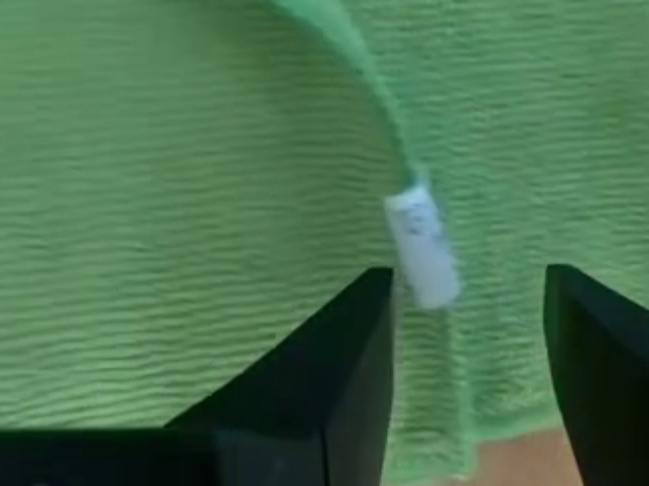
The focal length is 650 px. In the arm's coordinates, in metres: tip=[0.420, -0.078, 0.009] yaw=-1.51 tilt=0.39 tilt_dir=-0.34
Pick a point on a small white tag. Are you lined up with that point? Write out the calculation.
Small white tag: pixel (420, 245)
Spot straight below the gripper: (460, 286)
Offset right in the picture ≈ -0.008 m
Offset up in the picture ≈ 0.007 m
Picture right, in the arm's axes = (cos(yaw), sin(yaw)) = (cos(-1.51), sin(-1.51)) = (0.061, -0.998)
Picture up, in the arm's axes = (-sin(yaw), cos(yaw)) = (0.998, 0.061)
Move = offset right · picture right + offset up · picture up = -0.008 · (0.061, -0.998) + 0.007 · (0.998, 0.061) = (0.006, 0.008) m
New position = tip + move = (0.420, -0.078) + (0.006, 0.008) = (0.426, -0.070) m
Length of the move = √(0.006² + 0.008²) = 0.010 m
Lined up (within 0.02 m)? 0.010 < 0.02, so yes
